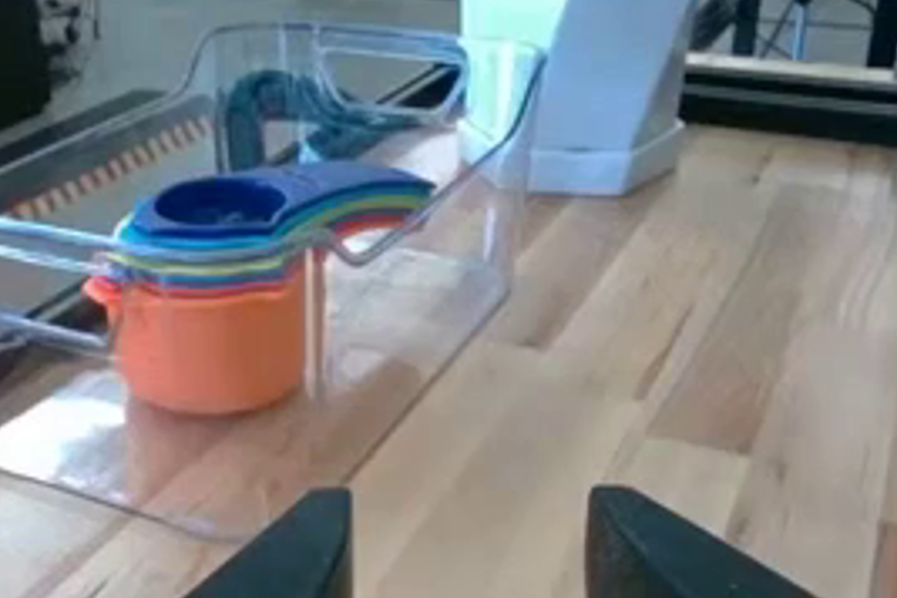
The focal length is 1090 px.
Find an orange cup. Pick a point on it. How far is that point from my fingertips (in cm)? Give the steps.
Where the fingertips would meet: pixel (484, 541), depth ≈ 11.0 cm
Orange cup: pixel (209, 347), depth ≈ 38.7 cm
Forward = object depth − fingertip depth = 38.7 − 11.0 = 27.7 cm
Right of the fingertips ≈ -7.2 cm
Down from the fingertips ≈ -2.0 cm
Straight-line distance = √(forward² + right² + down²) = √(27.7² + (-7.2)² + (-2.0)²) = 28.7 cm
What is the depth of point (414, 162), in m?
0.666
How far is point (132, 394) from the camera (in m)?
0.431
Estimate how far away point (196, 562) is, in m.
0.342
